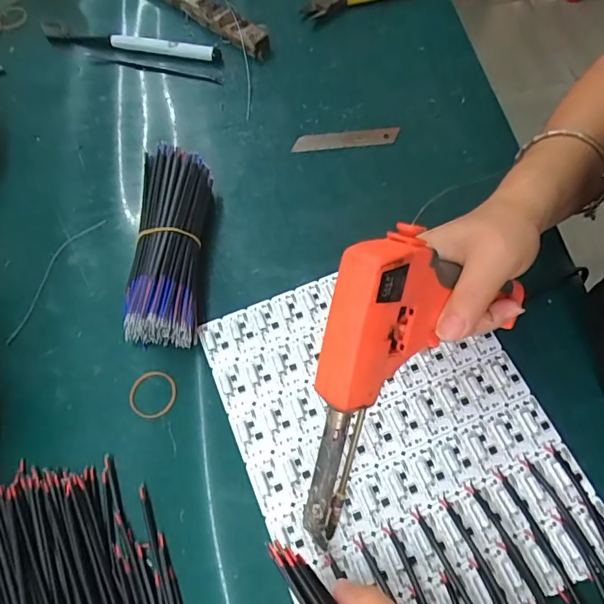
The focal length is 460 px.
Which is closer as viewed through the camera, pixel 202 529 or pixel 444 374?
pixel 202 529

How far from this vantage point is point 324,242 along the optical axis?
1.229 ft

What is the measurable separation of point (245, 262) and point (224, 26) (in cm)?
24.8

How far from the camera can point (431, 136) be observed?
0.42 metres

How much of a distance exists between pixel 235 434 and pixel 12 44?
0.44 meters

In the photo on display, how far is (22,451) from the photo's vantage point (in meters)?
0.31

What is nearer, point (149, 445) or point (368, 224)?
point (149, 445)

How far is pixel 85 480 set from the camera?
0.30 m

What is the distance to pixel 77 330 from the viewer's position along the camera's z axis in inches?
13.77

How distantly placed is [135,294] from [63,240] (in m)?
0.11

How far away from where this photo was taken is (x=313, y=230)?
1.241ft

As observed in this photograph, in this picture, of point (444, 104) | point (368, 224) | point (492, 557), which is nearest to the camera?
point (492, 557)

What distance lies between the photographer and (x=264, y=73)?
1.469ft

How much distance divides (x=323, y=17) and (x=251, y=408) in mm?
401

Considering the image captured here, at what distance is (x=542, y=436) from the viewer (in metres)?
0.31

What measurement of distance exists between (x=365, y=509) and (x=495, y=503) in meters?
0.08

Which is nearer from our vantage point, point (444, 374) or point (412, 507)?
point (412, 507)

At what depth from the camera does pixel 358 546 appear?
284 mm

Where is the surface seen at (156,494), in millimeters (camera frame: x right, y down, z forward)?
(-95, 126, 302)

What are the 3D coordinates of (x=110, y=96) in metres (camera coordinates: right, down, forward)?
(-0.175, -0.188, 0.421)

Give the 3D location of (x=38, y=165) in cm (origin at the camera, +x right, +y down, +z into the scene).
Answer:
(-23.1, -12.0, 40.4)

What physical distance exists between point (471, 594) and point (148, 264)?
0.29 meters

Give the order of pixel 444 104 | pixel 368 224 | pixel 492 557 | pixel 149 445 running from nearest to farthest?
pixel 492 557
pixel 149 445
pixel 368 224
pixel 444 104
